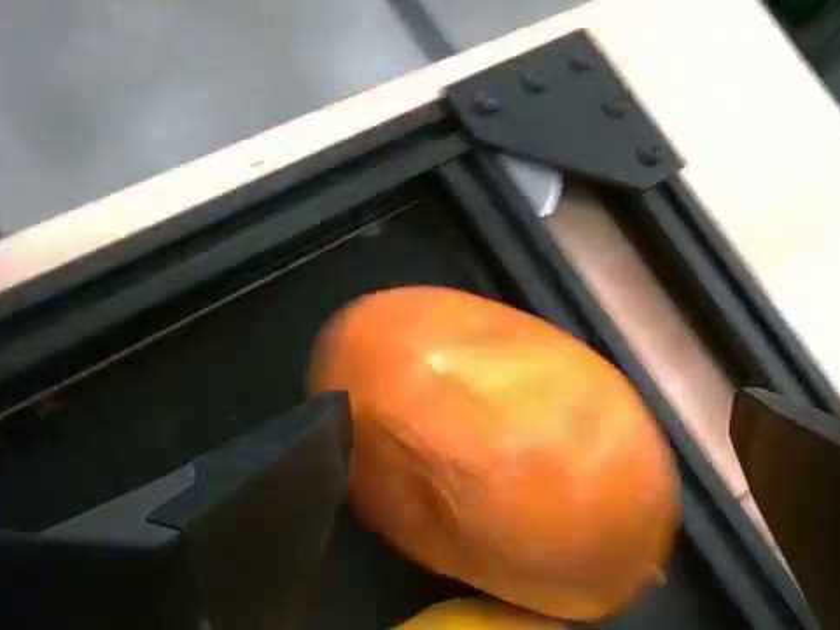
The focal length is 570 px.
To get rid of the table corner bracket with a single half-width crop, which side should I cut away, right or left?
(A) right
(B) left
(A)
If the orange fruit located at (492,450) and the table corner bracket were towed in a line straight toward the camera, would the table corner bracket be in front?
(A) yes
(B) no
(B)
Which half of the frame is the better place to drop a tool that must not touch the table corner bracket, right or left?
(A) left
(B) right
(A)
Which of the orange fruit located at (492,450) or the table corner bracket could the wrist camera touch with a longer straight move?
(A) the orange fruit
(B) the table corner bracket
(B)
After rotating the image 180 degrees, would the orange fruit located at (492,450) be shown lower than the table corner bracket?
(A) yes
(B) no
(B)
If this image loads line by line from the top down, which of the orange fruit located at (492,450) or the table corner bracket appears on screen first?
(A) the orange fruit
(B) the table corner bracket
(B)
